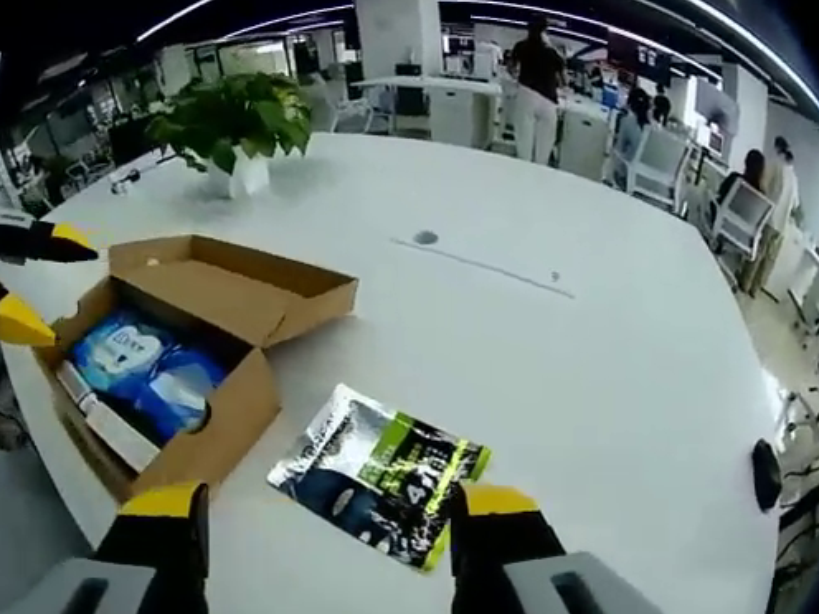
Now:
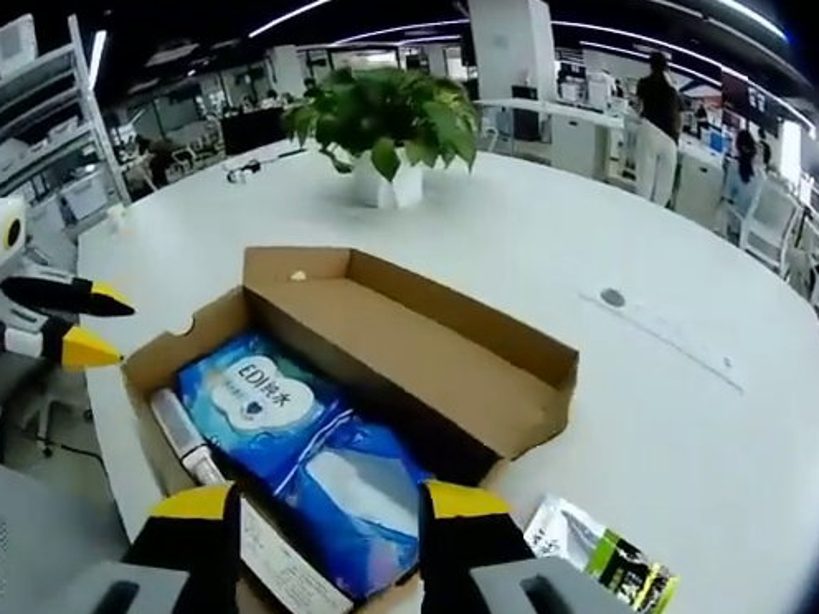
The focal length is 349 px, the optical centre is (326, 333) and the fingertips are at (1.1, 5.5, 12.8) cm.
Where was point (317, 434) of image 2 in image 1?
[158, 364]
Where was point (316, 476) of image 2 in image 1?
[155, 388]
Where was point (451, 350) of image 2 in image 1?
[255, 294]
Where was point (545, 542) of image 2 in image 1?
[336, 423]
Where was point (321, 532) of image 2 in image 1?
[155, 420]
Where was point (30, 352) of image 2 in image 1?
out of view
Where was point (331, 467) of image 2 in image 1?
[164, 381]
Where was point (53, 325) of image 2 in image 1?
out of view
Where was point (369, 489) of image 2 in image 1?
[184, 388]
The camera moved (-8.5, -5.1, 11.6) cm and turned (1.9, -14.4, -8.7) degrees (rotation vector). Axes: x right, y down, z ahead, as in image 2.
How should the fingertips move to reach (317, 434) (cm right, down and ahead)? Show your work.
Match in image 1: (158, 364)
Lens distortion: small
Corrected for the turn = (158, 364) rotated by (-1.9, 14.4, 8.7) degrees = (252, 355)
Shift in y = 355 − 434 = -79 px
Pixels from centre = 355 − 333 = 22 px
Depth = (focal length × move down − pixels from centre × move ahead) ÷ shift = (349 × (-5.1) − 22 × 11.6) ÷ (-79) = (-1779.9 − 255.2) ÷ (-79) = -2035.1 ÷ (-79) = 25.8 cm
Right of the camera = (x − centre x) × depth ÷ focal length = (317 − 326) × 25.8 ÷ 349 = -0.7 cm
Down from the camera = (y − centre y) × depth ÷ focal length = (434 − 333) × 25.8 ÷ 349 = 7.5 cm
Offset = (right, down, depth) − fingertips = (-0.7, 7.5, 25.8) − (1.1, 5.5, 12.8) = (-1.8, 2.0, 13.0) cm
If I closed now, would that point be between the fingertips? no
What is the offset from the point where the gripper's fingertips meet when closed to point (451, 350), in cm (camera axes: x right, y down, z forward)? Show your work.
Match in image 1: (255, 294)
Lens distortion: too large to triangulate
Depth by eye ≈ 29.5 cm
Right of the camera ≈ 11.0 cm
Down from the camera ≈ 1.5 cm
Offset = (right, down, depth) − fingertips = (11.0, 1.5, 29.5) − (1.1, 5.5, 12.8) = (9.9, -4.0, 16.7) cm
If I closed now, would that point be between the fingertips? no
